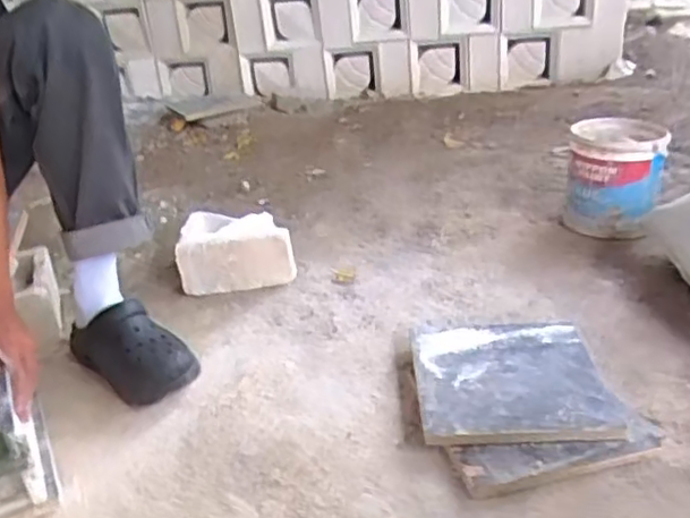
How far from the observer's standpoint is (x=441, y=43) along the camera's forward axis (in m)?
2.269

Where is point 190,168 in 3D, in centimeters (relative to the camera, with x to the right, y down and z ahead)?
(-38.0, -22.4, 178.3)

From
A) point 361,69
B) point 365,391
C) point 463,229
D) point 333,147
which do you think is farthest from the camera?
point 361,69

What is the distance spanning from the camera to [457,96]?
2.303 m

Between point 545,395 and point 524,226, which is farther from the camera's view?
point 524,226

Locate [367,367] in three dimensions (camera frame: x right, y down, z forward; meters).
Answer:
(0.033, 0.159, 1.052)

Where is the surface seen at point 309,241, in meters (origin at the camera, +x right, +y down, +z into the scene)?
(-0.067, -0.033, 1.380)

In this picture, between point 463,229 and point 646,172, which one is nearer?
point 646,172

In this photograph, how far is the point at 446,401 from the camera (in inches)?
36.52

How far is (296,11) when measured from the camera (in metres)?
2.063

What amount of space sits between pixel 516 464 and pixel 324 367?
1.053ft

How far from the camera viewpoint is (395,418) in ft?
3.124

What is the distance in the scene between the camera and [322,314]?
116.9 centimetres

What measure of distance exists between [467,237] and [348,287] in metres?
0.306

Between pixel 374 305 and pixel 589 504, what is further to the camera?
pixel 374 305

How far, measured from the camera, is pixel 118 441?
92.4 cm

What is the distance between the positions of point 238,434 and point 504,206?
2.784ft

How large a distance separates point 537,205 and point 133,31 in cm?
136.3

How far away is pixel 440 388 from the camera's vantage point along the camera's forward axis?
948mm

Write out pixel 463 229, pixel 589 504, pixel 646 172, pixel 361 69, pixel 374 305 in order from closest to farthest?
1. pixel 589 504
2. pixel 374 305
3. pixel 646 172
4. pixel 463 229
5. pixel 361 69

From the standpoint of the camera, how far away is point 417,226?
4.826 ft

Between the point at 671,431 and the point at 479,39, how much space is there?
161.9cm

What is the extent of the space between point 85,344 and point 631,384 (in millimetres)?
759
